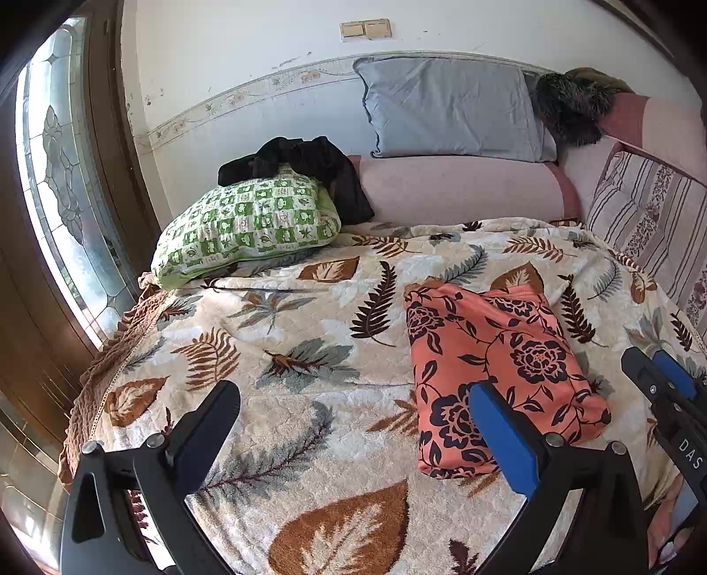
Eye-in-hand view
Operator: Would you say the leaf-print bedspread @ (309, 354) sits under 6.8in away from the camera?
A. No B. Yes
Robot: A
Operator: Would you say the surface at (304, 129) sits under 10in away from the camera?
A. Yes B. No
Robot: B
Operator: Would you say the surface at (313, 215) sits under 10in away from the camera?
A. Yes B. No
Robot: B
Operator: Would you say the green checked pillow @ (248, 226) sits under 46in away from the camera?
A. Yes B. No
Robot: A
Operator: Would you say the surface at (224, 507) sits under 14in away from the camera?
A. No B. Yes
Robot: B
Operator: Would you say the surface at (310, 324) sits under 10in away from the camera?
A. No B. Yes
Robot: A
